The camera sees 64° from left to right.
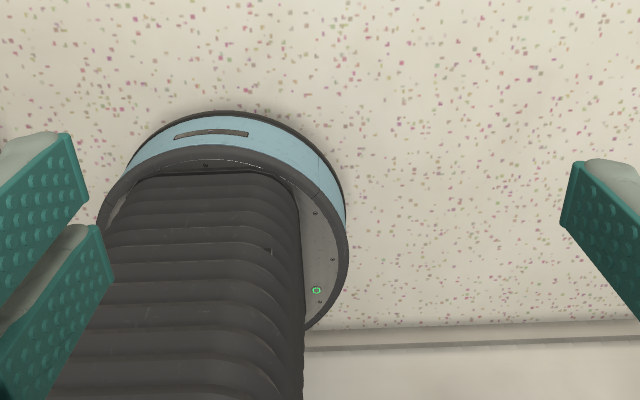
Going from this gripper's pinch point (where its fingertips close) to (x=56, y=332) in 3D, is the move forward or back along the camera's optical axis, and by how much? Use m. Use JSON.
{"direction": "back", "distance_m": 0.019}

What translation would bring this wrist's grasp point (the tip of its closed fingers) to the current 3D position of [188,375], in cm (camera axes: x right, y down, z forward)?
(-13.7, 17.9, 39.5)

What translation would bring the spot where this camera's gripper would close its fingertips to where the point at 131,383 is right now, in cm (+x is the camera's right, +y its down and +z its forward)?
(-19.4, 18.7, 39.3)

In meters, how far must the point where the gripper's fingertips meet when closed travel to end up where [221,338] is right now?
0.47

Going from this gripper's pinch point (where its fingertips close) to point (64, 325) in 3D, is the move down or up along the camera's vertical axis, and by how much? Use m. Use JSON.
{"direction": "down", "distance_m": 0.028}

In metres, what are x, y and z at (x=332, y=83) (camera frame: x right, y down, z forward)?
(0.026, -0.246, 1.088)

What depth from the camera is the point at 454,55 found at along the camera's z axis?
1.06m

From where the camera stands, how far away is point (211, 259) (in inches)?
27.69

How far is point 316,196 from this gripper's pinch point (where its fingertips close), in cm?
81.6

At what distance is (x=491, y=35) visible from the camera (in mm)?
1041

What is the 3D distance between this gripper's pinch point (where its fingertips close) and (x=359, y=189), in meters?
1.09

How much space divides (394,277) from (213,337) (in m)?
0.85

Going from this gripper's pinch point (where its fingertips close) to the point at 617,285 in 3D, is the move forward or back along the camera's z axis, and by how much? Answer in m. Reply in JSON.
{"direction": "back", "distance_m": 0.023}

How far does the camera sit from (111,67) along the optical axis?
1.07 m

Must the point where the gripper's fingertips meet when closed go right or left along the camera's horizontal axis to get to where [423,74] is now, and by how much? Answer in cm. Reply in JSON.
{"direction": "right", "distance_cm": 21.4}

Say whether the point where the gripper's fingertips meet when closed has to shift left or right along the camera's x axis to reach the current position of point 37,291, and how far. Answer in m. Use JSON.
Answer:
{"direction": "left", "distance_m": 0.063}

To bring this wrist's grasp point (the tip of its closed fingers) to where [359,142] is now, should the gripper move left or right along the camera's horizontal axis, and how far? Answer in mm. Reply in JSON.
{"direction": "right", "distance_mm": 86}

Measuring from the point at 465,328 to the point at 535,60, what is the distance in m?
0.74

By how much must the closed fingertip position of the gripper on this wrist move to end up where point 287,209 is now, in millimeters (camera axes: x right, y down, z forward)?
(-57, 16, 743)

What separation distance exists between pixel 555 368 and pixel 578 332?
14.3cm
